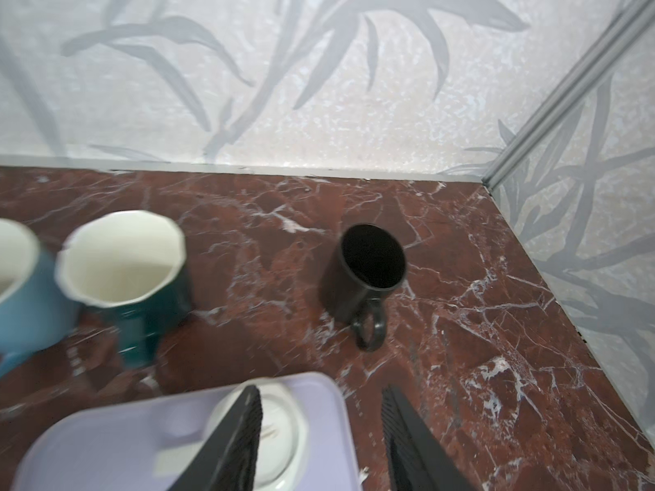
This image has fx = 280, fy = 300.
For the fingers to line up with the white mug at 282,434, the hand should shift 0.9 inches to the left.
Along where the gripper points, the separation between its tips and the white mug at 282,434 is 1.9 inches.
To bring the tool in line with the teal mug at 150,298, nudge it left.
